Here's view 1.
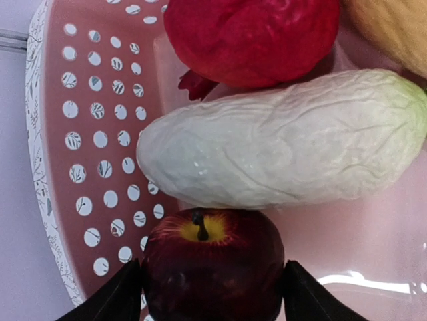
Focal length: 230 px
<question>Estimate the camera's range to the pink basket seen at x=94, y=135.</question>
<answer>9.7 cm</answer>
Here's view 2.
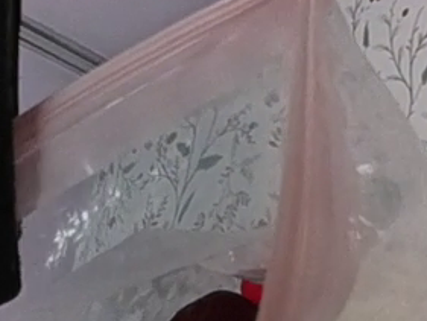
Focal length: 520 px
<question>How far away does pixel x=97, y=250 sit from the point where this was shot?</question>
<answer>63.3 cm</answer>
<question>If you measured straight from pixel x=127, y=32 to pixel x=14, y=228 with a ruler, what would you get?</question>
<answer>62.7 cm</answer>
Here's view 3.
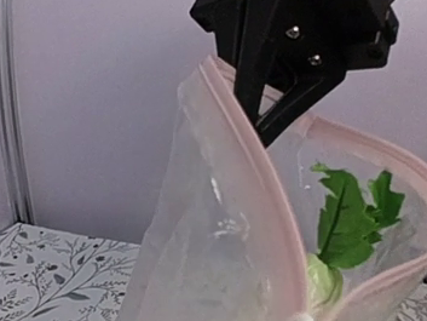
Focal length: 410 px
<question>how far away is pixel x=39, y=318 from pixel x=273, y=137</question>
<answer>40.7 cm</answer>
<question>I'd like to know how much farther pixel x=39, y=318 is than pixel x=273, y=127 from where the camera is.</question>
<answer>25.8 cm</answer>
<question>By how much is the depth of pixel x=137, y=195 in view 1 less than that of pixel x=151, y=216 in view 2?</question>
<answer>47.8 cm</answer>
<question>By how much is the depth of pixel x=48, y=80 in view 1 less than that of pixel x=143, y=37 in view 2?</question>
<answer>61.2 cm</answer>
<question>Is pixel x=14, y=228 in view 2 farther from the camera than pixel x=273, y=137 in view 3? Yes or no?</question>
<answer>No</answer>
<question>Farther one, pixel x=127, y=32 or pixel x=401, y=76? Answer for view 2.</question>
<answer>Pixel x=127, y=32</answer>
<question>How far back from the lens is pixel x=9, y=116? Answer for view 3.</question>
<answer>68.7 cm</answer>
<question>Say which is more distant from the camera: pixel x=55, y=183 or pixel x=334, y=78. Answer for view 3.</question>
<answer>Pixel x=55, y=183</answer>
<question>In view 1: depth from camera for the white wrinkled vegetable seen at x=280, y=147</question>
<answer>6.7 cm</answer>
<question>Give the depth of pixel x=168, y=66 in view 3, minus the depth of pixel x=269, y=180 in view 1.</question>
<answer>53.4 cm</answer>
